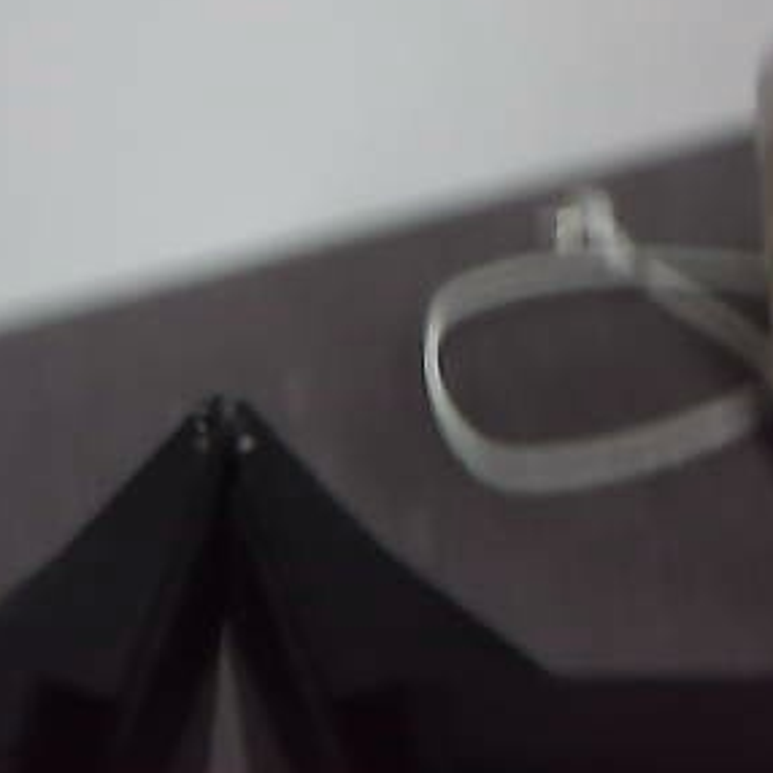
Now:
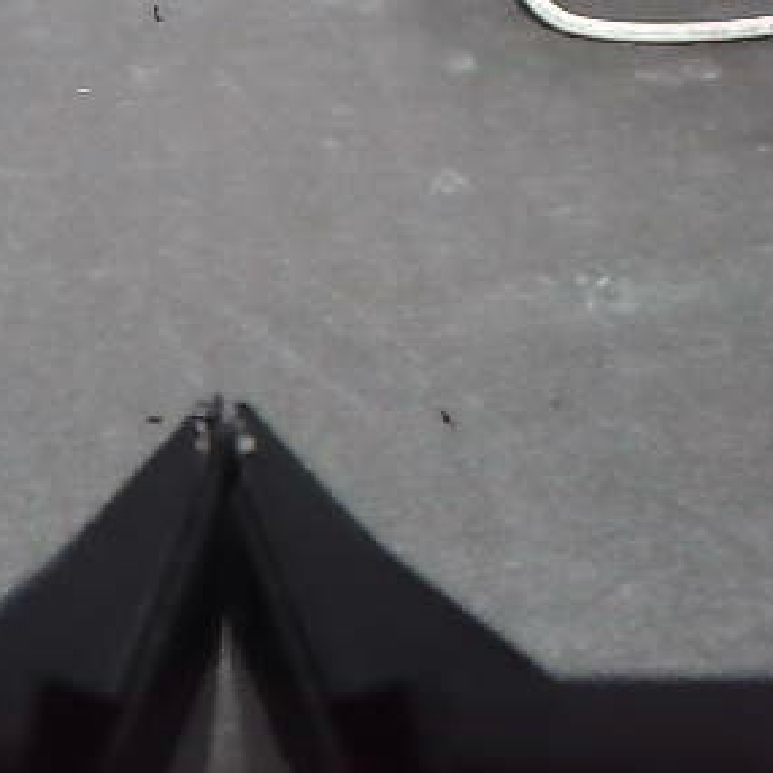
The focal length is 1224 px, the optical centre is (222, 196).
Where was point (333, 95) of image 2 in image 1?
hidden
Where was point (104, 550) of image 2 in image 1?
on the gripper
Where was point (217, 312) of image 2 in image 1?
out of view
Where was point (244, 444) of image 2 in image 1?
on the gripper
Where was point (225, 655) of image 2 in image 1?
on the gripper
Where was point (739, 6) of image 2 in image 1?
[645, 422]
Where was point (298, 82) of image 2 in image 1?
hidden
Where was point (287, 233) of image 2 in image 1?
out of view
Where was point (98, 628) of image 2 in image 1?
on the gripper
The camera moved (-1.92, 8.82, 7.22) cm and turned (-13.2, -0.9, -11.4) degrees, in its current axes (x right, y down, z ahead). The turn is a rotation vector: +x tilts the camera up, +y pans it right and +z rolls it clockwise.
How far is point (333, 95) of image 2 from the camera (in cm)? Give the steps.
In image 1: hidden, so can't triangulate
Depth by eye: about 45.2 cm
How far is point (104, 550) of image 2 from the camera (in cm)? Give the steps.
In image 1: it moves with the camera, so can't triangulate
Depth by eye: about 9.7 cm
